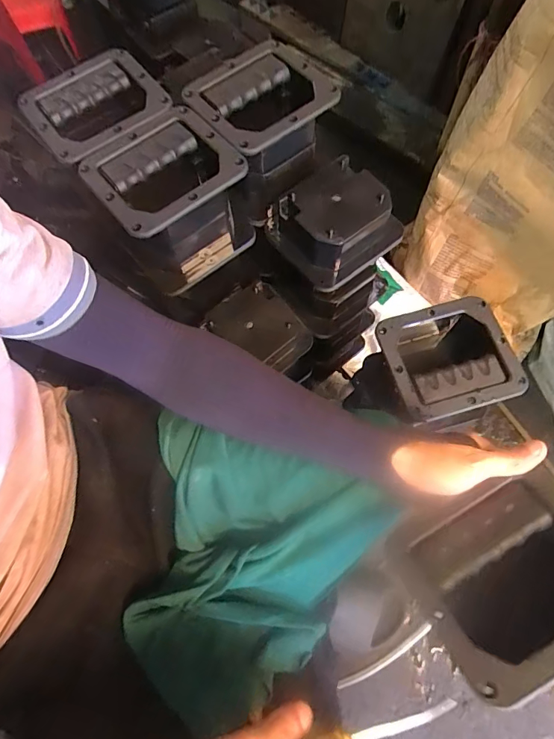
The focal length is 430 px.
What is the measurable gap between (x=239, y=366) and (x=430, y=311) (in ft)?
0.859

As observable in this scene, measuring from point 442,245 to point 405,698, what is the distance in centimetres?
80.7

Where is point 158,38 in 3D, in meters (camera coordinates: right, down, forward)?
(-0.252, -0.706, 0.909)

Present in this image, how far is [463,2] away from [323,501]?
3.699 feet

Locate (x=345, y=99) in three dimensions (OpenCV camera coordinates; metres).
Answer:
(0.186, -0.735, 1.161)

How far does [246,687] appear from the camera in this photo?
43.6cm

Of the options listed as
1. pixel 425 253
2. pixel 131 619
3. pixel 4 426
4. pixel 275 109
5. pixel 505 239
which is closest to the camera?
pixel 4 426

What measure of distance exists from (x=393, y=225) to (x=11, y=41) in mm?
1259

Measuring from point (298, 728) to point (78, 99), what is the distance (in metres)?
0.679

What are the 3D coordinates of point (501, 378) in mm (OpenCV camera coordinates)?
(255, 10, 484)

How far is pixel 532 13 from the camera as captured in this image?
0.565m

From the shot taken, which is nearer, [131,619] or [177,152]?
[131,619]

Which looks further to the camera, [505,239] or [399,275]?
[399,275]

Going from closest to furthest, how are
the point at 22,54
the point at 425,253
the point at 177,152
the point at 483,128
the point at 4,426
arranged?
1. the point at 4,426
2. the point at 177,152
3. the point at 483,128
4. the point at 425,253
5. the point at 22,54

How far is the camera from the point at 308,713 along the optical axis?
0.331m

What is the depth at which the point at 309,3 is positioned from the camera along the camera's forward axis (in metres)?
1.252

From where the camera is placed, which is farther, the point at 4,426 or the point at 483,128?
the point at 483,128

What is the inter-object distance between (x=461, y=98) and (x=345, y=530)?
94.0 cm

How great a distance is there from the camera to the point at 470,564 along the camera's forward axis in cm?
33.0

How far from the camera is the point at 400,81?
1139 millimetres

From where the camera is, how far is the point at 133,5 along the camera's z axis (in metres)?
0.905

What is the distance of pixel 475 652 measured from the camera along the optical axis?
2.383 feet

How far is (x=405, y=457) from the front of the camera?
360 mm
